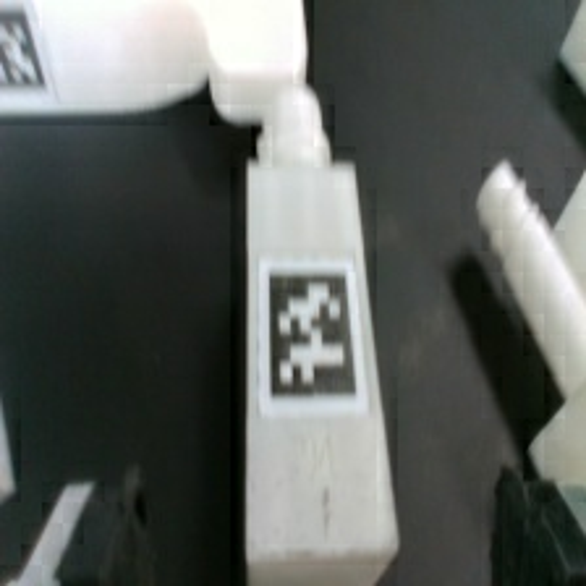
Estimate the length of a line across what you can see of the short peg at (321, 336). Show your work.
True span ≈ 2.9 cm
Edge pixels: (249, 336), (372, 336)
Apparent span = 372 − 249 = 123 px
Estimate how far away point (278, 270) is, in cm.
10.2
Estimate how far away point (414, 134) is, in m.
0.166
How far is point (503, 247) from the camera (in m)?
0.132
